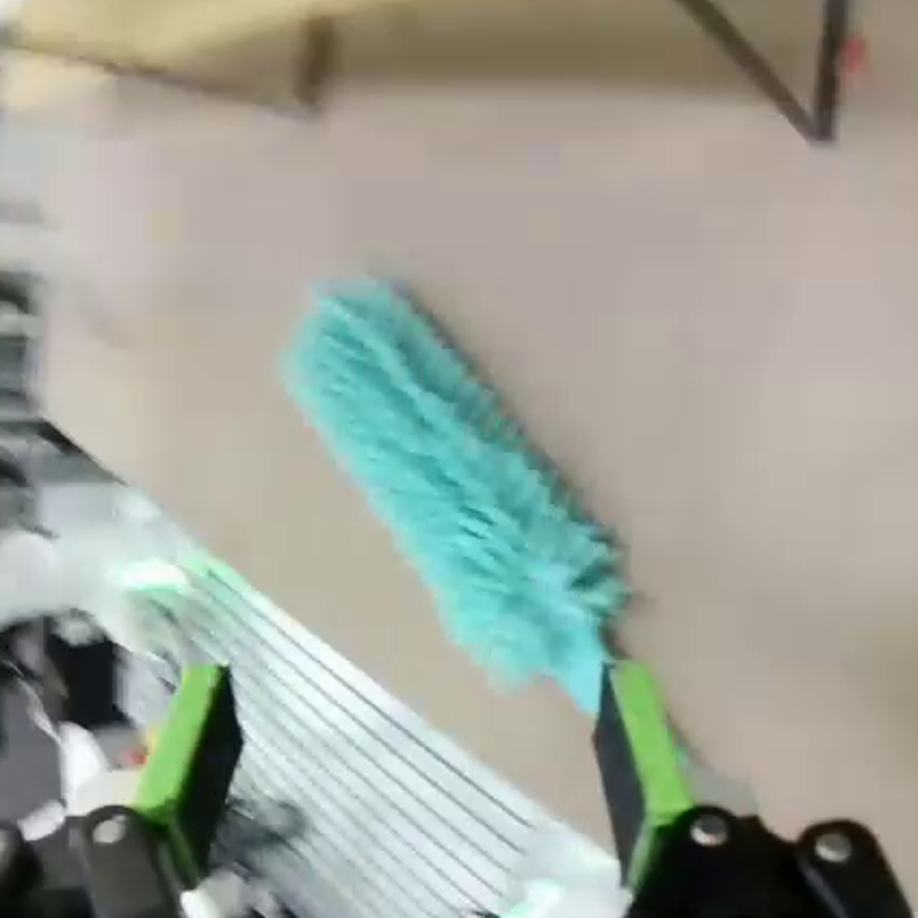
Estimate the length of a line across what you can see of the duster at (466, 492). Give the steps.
Physical size: about 10.4 cm
Edges: (401, 546), (530, 440)
Size in pixels = sqrt((530 - 401)^2 + (546 - 440)^2) = 167 px
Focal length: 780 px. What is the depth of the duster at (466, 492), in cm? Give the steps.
Depth = focal length * physical size / size in pixels = 780 * 10.4 / 167 = 48.6 cm
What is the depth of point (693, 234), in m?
0.355
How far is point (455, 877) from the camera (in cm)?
71.1
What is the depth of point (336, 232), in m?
0.560
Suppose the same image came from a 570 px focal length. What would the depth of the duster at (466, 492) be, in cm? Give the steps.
Depth = focal length * physical size / size in pixels = 570 * 10.4 / 167 = 35.5 cm
